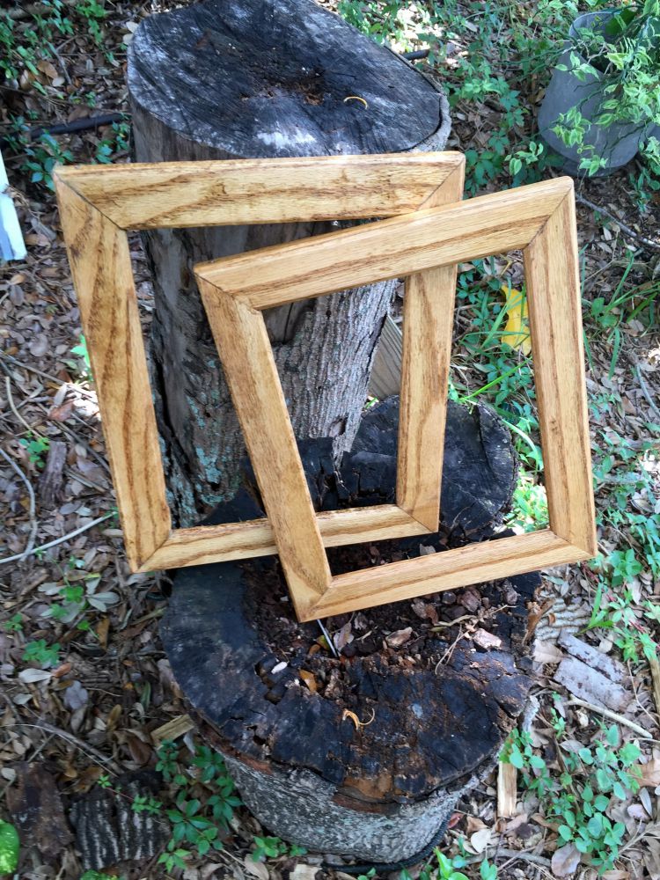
> What's the depth of the point at (4, 241) in this frame?
A) 199 centimeters B) 598 centimeters C) 115 centimeters D) 345 centimeters
C) 115 centimeters
> distance from camera to the wood chip at pixel (591, 685)?
A) 72 centimeters B) 104 centimeters C) 50 centimeters D) 151 centimeters
B) 104 centimeters
> What depth would a depth sensor at the camera report for the point at (444, 526)?
A) 82 centimeters B) 45 centimeters
A) 82 centimeters
> distance from camera to the point at (343, 588)?
A) 258 centimeters B) 474 centimeters C) 76 centimeters D) 140 centimeters
C) 76 centimeters
> How far is the point at (420, 197) from where the picture was taken?
A) 18 centimeters B) 35 centimeters C) 132 centimeters D) 68 centimeters
D) 68 centimeters
